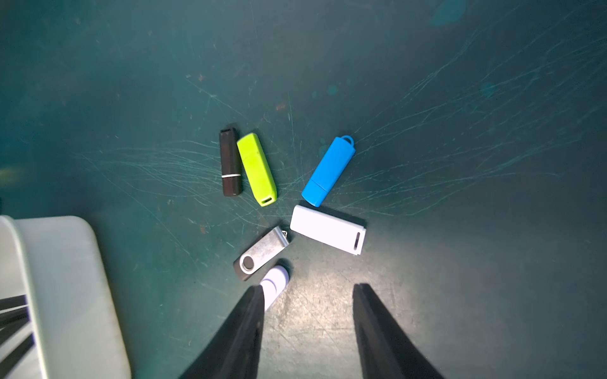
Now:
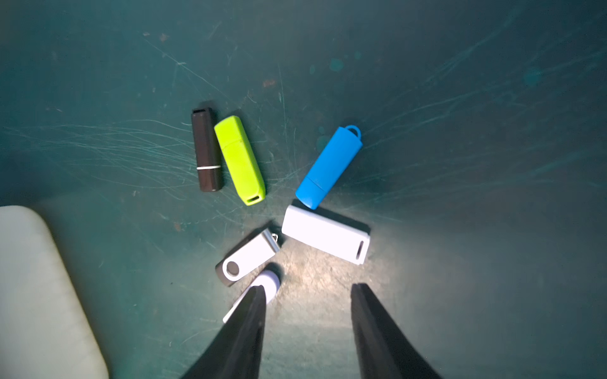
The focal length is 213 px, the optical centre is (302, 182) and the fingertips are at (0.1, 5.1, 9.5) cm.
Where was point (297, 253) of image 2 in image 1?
[304, 249]
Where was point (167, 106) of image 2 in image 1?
[201, 129]
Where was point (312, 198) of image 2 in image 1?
[315, 198]
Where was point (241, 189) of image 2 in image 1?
[257, 192]
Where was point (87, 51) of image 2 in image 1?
[143, 91]
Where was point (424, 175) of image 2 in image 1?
[408, 174]
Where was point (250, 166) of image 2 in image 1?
[265, 173]
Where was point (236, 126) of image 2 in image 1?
[254, 141]
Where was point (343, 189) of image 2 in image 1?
[341, 190]
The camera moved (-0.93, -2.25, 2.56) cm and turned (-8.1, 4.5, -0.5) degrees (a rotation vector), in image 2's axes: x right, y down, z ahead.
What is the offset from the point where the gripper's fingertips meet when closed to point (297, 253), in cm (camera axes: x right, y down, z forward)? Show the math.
Same point in image 1: (304, 249)
Lens distortion: small
Without the rotation = (304, 249) rotated by (8.1, -4.5, 0.5) degrees = (287, 217)
Parallax in y = 217 − 253 = -36 px
Pixels from centre = 217 − 182 = 35 px
Depth = (focal length × move down − pixels from centre × move ahead) ÷ parallax = (213 × (-2.25) − 35 × 2.56) ÷ (-36) = (-479.25 − 89.6) ÷ (-36) = -568.85 ÷ (-36) = 15.8 cm
Right of the camera ≈ -0.4 cm
Down from the camera ≈ 4.9 cm
Offset = (right, down, depth) − fingertips = (-0.4, 4.9, 15.8) − (0.1, 5.1, 9.5) = (-0.5, -0.2, 6.3) cm
Would the fingertips close on that exact spot? no
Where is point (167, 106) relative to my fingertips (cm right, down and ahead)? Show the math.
Same point in image 1: (201, 129)
Lens distortion: small
Without the rotation = (201, 129) rotated by (8.1, -4.5, 0.5) degrees = (175, 91)
Parallax in y = 91 − 106 = -15 px
Pixels from centre = 91 − 182 = -91 px
Depth = (focal length × move down − pixels from centre × move ahead) ÷ parallax = (213 × (-2.25) − (-91) × 2.56) ÷ (-15) = (-479.25 − (-232.96)) ÷ (-15) = -246.29 ÷ (-15) = 16.4 cm
Right of the camera ≈ -10.4 cm
Down from the camera ≈ -5.4 cm
Offset = (right, down, depth) − fingertips = (-10.4, -5.4, 16.4) − (0.1, 5.1, 9.5) = (-10.5, -10.5, 6.9) cm
Would the fingertips close on that exact spot? no
